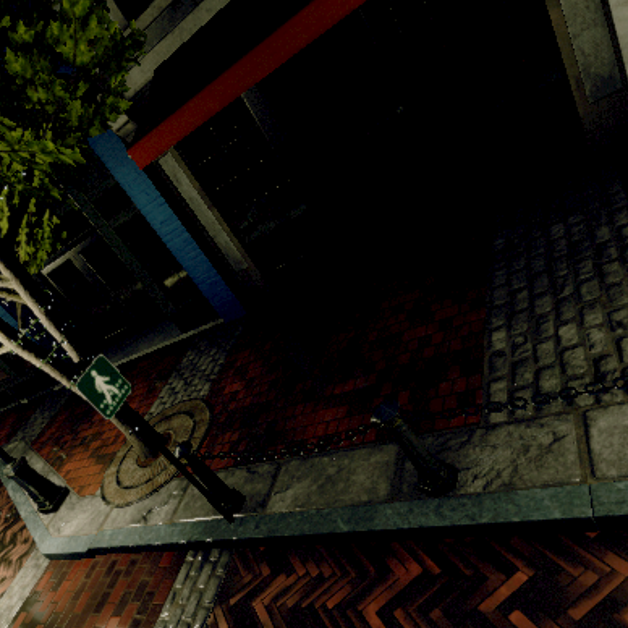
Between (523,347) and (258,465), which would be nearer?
(523,347)

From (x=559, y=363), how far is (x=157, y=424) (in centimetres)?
508

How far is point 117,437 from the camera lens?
24.5 ft

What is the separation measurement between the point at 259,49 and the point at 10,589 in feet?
22.2

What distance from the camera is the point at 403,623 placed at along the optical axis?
3178mm

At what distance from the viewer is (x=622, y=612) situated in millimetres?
2737

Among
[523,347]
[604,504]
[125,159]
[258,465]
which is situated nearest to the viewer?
[604,504]

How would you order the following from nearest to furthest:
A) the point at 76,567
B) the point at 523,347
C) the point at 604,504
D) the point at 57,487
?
the point at 604,504 → the point at 523,347 → the point at 76,567 → the point at 57,487

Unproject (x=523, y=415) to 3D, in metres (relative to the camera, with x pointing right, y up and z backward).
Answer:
(1.50, -0.77, -3.97)

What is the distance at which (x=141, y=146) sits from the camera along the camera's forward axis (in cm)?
577

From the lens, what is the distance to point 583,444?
139 inches

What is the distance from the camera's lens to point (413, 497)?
3.81 meters

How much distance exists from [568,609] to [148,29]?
296 inches

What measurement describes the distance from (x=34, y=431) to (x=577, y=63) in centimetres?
1045

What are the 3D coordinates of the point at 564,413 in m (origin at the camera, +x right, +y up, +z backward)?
(1.70, -0.72, -3.81)

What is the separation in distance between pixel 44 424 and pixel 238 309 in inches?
198

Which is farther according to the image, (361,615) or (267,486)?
(267,486)

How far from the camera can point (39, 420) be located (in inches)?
405

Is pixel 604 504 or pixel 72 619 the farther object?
pixel 72 619

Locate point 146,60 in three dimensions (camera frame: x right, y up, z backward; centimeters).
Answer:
(-217, 316, -683)

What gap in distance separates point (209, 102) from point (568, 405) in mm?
4196

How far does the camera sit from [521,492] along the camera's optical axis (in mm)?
3416

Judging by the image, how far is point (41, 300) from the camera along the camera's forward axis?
210 inches
